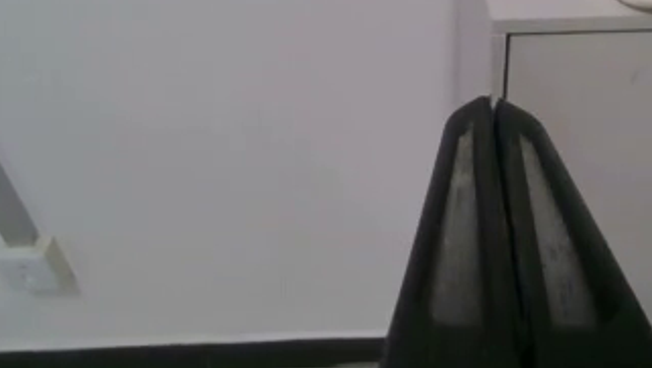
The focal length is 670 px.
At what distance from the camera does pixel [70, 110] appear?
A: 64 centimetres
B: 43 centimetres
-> A
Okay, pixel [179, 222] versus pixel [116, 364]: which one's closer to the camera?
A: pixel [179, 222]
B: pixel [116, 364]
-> A
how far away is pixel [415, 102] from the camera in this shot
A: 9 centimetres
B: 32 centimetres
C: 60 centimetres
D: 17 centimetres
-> C
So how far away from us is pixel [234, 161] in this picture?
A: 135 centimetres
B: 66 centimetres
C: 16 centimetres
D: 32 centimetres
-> B
